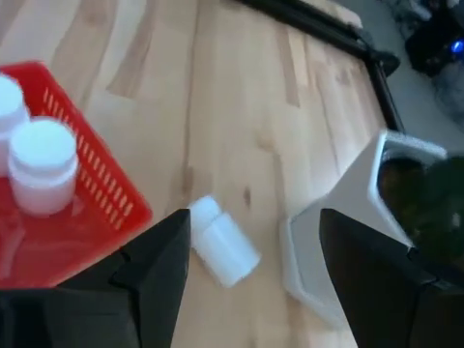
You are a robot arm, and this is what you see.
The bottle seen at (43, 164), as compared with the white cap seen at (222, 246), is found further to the left in the image.
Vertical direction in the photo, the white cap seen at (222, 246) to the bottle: up.
